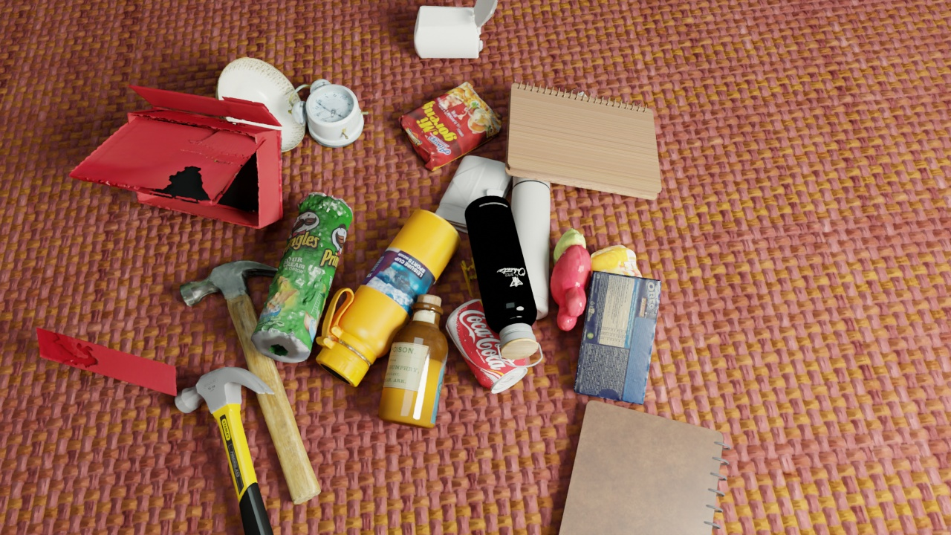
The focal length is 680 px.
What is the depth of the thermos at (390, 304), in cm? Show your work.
Opposite edges: (436, 214), (326, 370)
Physical span across the view ~ 24.0 cm
Span in pixels = sqrt((436 - 326)**2 + (370 - 214)**2) = 191 px
Depth = focal length * physical span / span in pixels = 680 * 24.0 / 191 = 85.4 cm
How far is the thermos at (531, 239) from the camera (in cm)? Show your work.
Opposite edges: (537, 180), (537, 319)
Physical span across the view ~ 18.3 cm
Span in pixels = 319 - 180 = 139 px
Depth = focal length * physical span / span in pixels = 680 * 18.3 / 139 = 89.5 cm
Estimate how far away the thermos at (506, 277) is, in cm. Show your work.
Opposite edges: (486, 195), (520, 359)
Physical span across the view ~ 20.0 cm
Span in pixels = sqrt((520 - 486)**2 + (359 - 195)**2) = 167 px
Depth = focal length * physical span / span in pixels = 680 * 20.0 / 167 = 81.4 cm
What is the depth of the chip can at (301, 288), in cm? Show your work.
Opposite edges: (329, 195), (274, 360)
Physical span across the view ~ 21.9 cm
Span in pixels = sqrt((329 - 274)**2 + (360 - 195)**2) = 174 px
Depth = focal length * physical span / span in pixels = 680 * 21.9 / 174 = 85.6 cm
